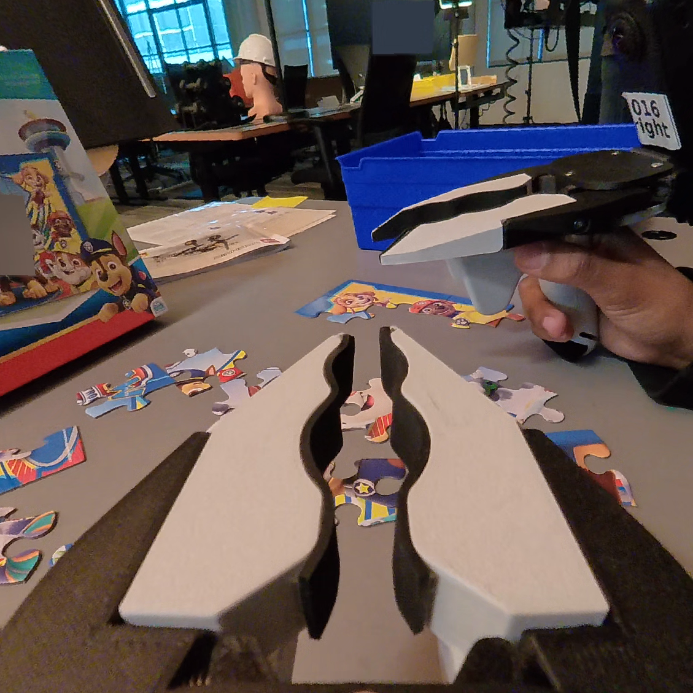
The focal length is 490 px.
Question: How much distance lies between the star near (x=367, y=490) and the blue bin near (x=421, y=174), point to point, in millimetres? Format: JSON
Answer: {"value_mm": 366}

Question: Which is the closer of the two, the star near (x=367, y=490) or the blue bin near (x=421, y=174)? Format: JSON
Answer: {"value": "star"}

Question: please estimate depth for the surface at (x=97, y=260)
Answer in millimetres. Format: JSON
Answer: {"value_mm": 418}

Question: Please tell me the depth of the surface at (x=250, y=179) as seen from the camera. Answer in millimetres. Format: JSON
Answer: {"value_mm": 3000}

